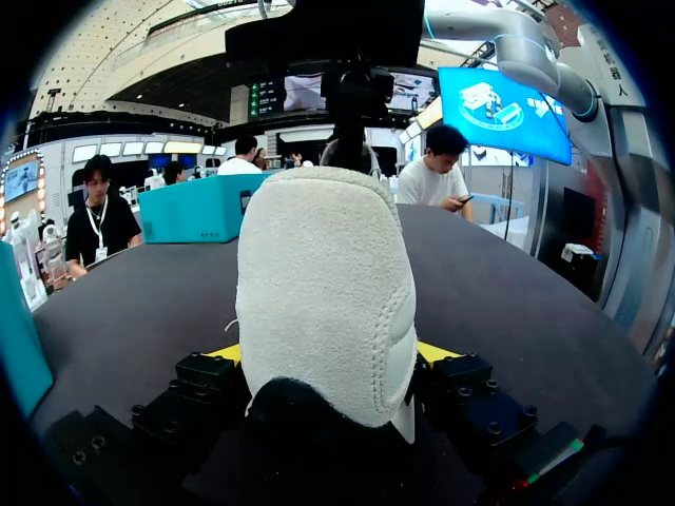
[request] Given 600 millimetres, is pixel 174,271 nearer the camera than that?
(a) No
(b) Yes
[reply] b
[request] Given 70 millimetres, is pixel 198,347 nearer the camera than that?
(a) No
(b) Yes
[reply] a
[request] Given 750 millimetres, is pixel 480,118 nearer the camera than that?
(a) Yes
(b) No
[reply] b
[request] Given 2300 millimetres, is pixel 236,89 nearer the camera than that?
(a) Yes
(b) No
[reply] b
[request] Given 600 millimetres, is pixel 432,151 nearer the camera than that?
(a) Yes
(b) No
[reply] b
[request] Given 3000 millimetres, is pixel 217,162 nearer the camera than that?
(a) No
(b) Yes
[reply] a
